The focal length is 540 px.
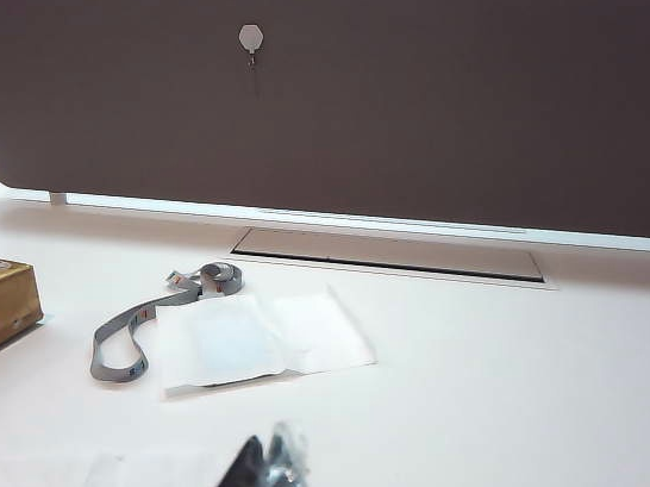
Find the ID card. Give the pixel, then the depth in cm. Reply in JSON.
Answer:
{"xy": [217, 339], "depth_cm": 47.5}

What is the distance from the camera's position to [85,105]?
74.9 centimetres

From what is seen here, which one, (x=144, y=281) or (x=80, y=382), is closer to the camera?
(x=80, y=382)

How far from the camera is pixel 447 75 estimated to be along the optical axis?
0.666 metres

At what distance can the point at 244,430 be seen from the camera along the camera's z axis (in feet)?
1.236

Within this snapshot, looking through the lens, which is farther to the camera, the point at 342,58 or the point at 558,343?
the point at 342,58

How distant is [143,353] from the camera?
1.503ft

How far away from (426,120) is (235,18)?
274 millimetres

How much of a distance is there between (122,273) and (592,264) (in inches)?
22.01

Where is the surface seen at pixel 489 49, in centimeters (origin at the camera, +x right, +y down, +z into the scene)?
(19.7, -23.2, 64.7)

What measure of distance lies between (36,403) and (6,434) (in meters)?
0.034

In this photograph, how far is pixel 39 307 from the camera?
494 mm

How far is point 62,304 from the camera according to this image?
1.749 ft

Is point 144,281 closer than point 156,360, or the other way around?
point 156,360

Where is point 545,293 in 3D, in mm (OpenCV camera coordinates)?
(241, 54, 597)

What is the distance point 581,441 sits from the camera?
0.380 meters

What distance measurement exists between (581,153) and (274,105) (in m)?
0.394

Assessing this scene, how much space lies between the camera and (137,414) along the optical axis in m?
0.387
